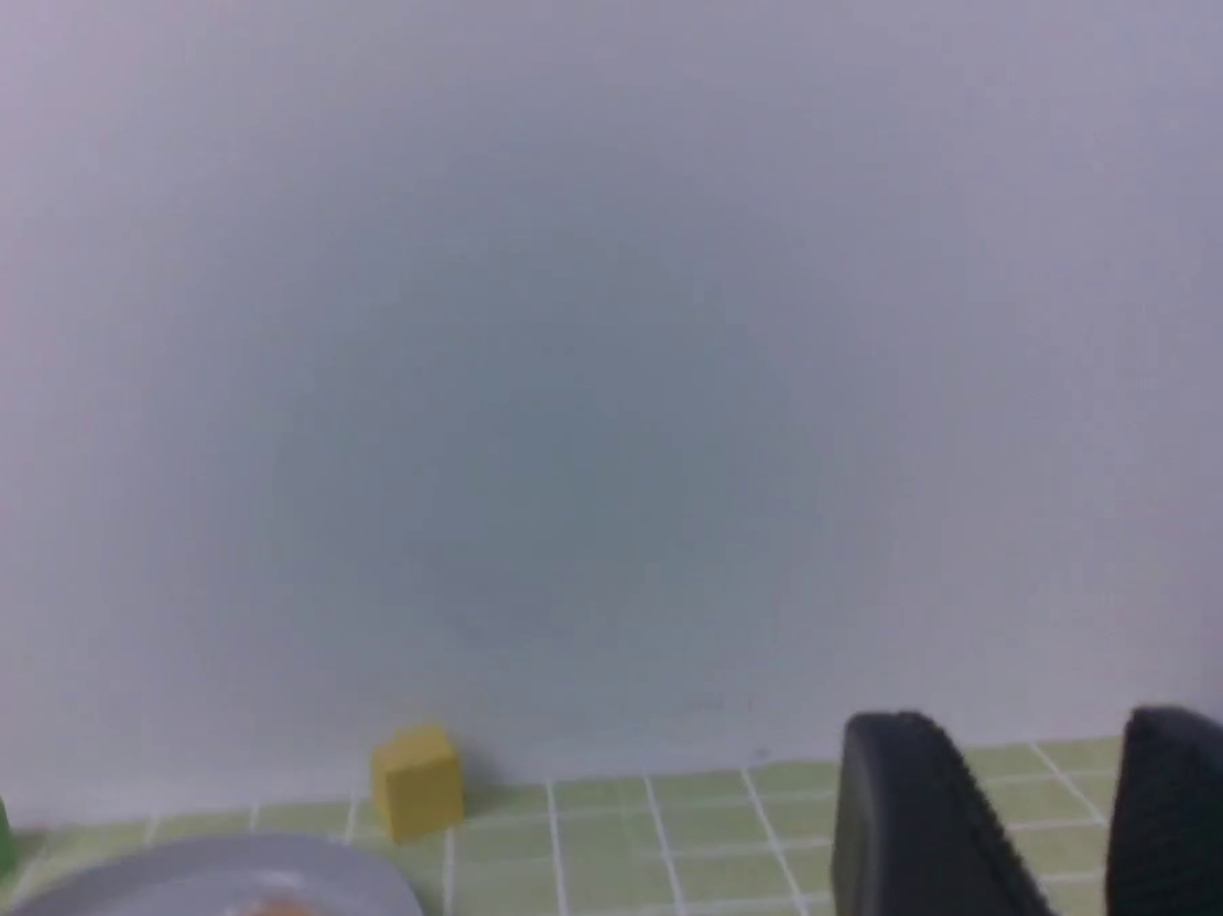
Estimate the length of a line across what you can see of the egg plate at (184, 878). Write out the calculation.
True span ≈ 16.8 cm
Edge pixels: (16, 903), (419, 903)
Apparent span = 419 − 16 = 403 px
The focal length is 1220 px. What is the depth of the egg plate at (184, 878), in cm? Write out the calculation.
Distance = focal length × true span / apparent span = 1220 × 16.8 / 403 = 50.9 cm
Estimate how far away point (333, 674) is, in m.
0.61
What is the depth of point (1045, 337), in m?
0.57
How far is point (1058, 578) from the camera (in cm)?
60.4
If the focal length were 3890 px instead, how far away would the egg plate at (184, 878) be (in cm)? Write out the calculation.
Distance = focal length × true span / apparent span = 3890 × 16.8 / 403 = 162.2 cm
